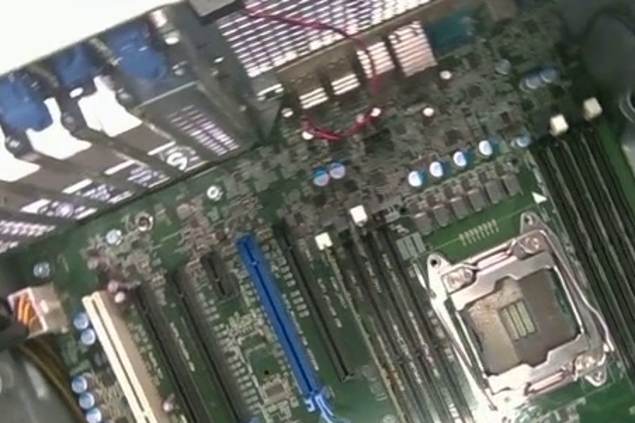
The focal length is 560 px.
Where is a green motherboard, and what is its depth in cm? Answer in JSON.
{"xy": [457, 263], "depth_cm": 29.8}
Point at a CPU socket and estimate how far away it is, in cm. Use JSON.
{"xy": [516, 309], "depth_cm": 30.0}
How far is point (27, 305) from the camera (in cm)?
26.8
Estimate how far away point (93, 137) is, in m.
0.20
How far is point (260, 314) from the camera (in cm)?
29.8
